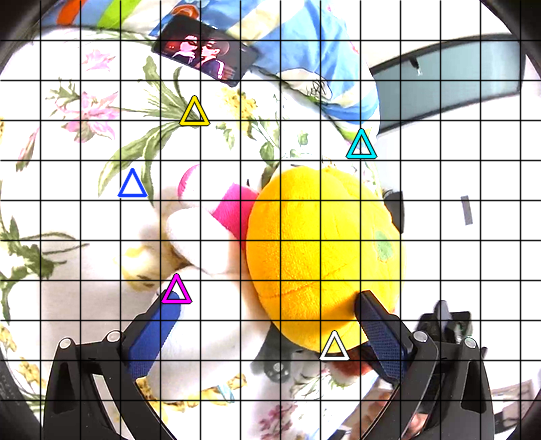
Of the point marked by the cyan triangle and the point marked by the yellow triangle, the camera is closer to the point marked by the yellow triangle.
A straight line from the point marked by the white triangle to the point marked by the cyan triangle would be 22.2 inches long.
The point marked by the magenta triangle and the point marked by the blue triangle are 4.9 inches apart.
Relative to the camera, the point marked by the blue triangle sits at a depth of 6.7 inches.
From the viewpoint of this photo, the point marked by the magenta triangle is 4.7 inches away.
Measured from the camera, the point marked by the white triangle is 4.6 inches away.
